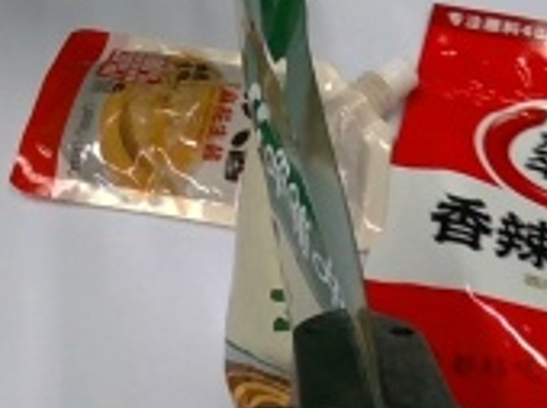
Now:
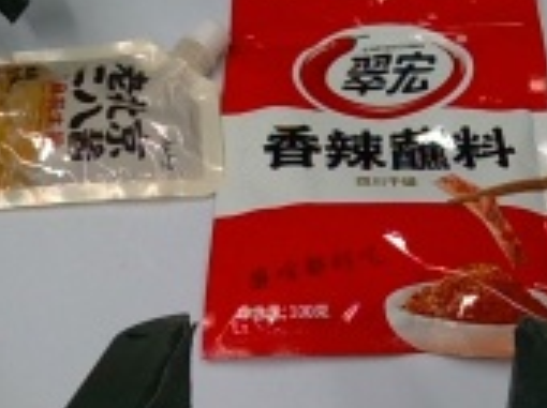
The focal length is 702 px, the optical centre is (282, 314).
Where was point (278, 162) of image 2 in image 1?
[443, 235]
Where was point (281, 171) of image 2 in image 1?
[445, 247]
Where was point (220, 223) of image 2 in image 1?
[369, 287]
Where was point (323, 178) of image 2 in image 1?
[489, 266]
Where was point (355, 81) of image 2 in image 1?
[541, 161]
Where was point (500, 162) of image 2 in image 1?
out of view
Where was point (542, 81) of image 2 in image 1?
out of view
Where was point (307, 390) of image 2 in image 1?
out of view
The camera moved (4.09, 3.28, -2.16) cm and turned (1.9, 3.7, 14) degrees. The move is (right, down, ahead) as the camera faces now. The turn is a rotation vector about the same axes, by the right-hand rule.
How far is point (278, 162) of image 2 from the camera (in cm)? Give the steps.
Match in image 1: (443, 235)
Lens distortion: small
Corrected for the turn = (443, 235) rotated by (-1.9, -3.7, -14) degrees = (375, 229)
Disparity in x = 375 - 278 = 97 px
Pixels from centre = 375 - 282 = 93 px
Depth = (focal length * move right - pixels from centre * move ahead) / disparity = (702 * 4.09 - 93 * (-2.16)) / 97 = (2871.18 - (-200.88)) / 97 = 3072.06 / 97 = 31.7 cm
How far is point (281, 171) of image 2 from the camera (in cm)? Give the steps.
Match in image 1: (445, 247)
Lens distortion: small
Corrected for the turn = (445, 247) rotated by (-1.9, -3.7, -14) degrees = (380, 239)
Disparity in x = 380 - 281 = 99 px
Pixels from centre = 380 - 282 = 98 px
Depth = (focal length * move right - pixels from centre * move ahead) / disparity = (702 * 4.09 - 98 * (-2.16)) / 99 = (2871.18 - (-211.68)) / 99 = 3082.86 / 99 = 31.1 cm
